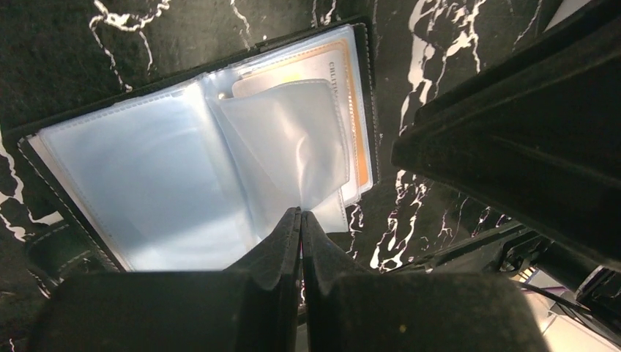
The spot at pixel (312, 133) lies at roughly 160 millimetres from the camera.
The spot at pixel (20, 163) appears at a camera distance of 118 millimetres.
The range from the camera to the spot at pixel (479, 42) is 194 millimetres.
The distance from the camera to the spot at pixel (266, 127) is 147 millimetres.
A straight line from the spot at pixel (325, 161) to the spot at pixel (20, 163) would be 131 millimetres long.
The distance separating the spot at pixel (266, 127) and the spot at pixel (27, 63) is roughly 88 millimetres.
